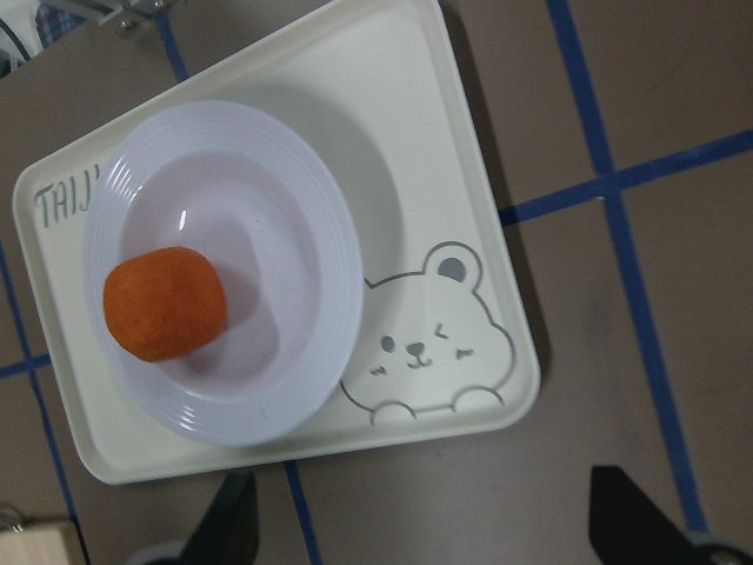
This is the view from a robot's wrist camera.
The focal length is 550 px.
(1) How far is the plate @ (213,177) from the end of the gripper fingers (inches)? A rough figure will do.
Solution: Approx. 11 inches.
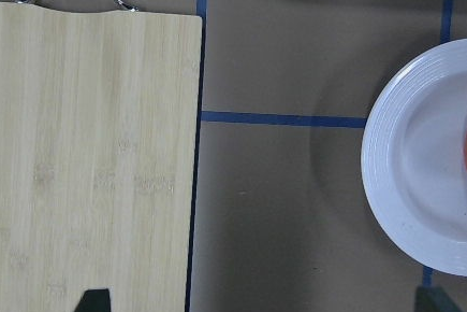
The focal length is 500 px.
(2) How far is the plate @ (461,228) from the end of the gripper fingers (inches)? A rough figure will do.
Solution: Approx. 15 inches.
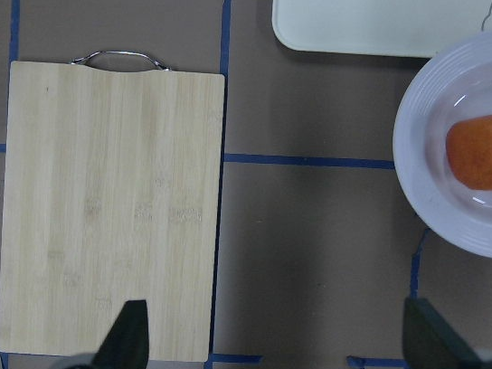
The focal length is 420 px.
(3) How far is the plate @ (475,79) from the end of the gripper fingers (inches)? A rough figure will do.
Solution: Approx. 15 inches.
